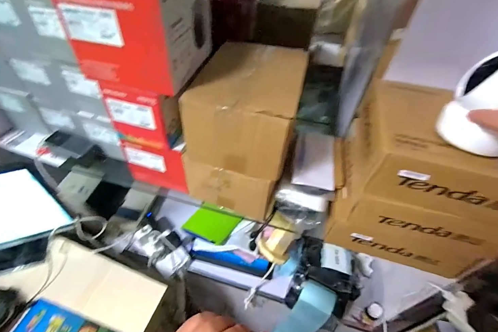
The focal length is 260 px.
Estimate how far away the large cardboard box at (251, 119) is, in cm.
50.0
